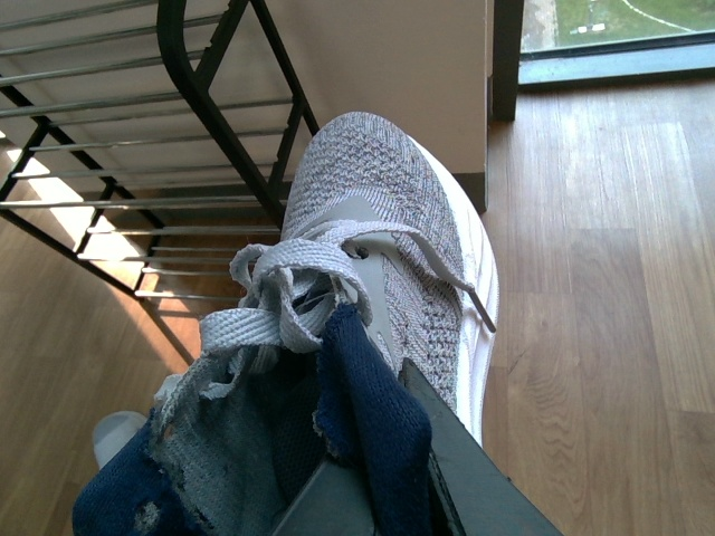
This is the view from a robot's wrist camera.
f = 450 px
What distance separates the spot at <329, 419> from the spot at <438, 56> (centimeters)? 49.8 centimetres
What is the depth value of the spot at <438, 56> (centimeters)? 48.5 centimetres
How far is the spot at <524, 490> away from the spot at <501, 403> (centimeters)? 12.1 centimetres
Along the viewing direction, how far away is the spot at <34, 452> (centimeters)? 84.0 centimetres
Depth reading at the spot at <368, 210> (centimeters)? 14.9 centimetres
how about the spot at <524, 490>, is it farther than 30 centimetres from the camera Yes
Work out how much farther the spot at <151, 370> lies from the camera than the spot at <501, 403> does. (Unit: centimeters) 19.6 centimetres
What is the true 3D distance from the spot at <34, 452> to the spot at <368, 210> (centimeters)? 99.7 centimetres
